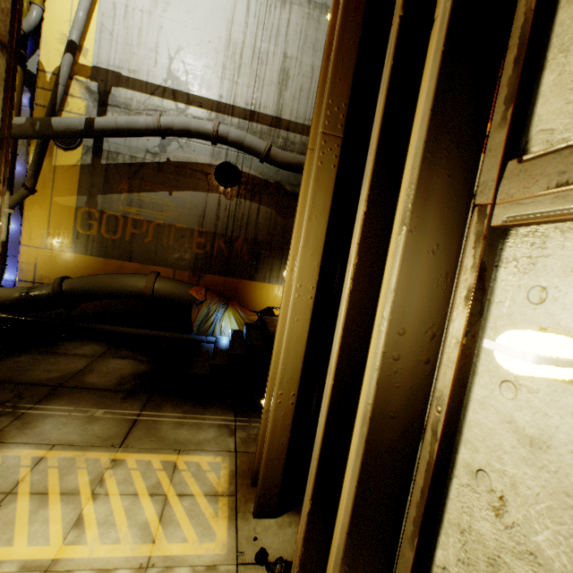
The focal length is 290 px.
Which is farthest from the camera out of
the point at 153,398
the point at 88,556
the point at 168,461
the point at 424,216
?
the point at 153,398

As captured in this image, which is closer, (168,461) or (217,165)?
(168,461)

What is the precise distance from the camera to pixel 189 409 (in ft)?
16.0

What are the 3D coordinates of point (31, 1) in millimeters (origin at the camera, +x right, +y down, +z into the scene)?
(-6720, -7523, 7559)

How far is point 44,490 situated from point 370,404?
373cm

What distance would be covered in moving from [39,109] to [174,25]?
4.63 meters

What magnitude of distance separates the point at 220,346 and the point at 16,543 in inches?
185

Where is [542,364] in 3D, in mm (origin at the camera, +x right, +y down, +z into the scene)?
(562, 172, 630)

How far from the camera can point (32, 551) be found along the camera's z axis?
2.38 metres

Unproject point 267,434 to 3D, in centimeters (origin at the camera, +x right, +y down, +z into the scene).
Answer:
(-20, 154, 297)

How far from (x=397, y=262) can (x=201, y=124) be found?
8543 mm

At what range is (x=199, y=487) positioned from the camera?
3.31 meters

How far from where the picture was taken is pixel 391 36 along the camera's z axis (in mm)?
1465

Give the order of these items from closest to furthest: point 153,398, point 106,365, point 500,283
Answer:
point 500,283
point 153,398
point 106,365

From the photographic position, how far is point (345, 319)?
153 centimetres

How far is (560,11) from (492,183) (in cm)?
52

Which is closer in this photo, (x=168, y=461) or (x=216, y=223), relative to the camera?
(x=168, y=461)

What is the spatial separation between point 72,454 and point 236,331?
445cm

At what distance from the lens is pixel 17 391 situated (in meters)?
4.55

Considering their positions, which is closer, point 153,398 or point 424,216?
point 424,216

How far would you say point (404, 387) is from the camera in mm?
1144

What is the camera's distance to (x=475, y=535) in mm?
878

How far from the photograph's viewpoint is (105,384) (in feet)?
17.1
